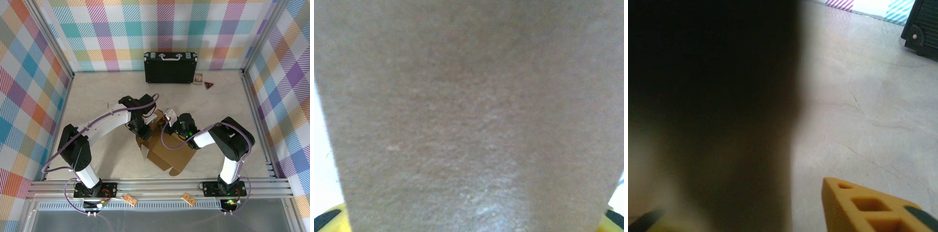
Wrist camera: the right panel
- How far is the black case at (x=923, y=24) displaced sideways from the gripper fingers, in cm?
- 19.9cm to the right.
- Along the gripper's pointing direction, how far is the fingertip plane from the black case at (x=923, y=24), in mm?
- 230mm.
